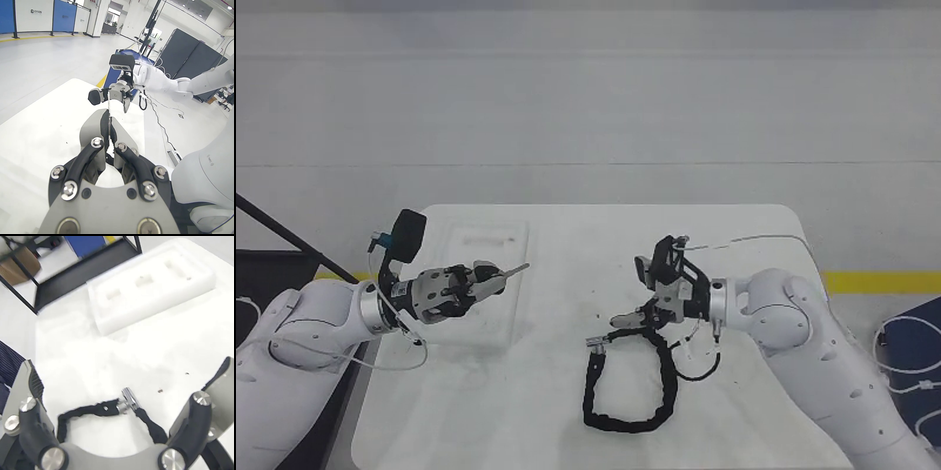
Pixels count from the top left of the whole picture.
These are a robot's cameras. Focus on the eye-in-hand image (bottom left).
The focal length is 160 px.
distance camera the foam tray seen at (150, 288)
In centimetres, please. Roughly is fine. 40 centimetres
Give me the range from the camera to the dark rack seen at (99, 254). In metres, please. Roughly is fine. 1.08 metres
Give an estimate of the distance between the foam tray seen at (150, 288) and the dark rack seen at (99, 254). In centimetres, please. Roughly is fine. 87 centimetres
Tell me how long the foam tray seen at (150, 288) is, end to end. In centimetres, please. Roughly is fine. 31 centimetres
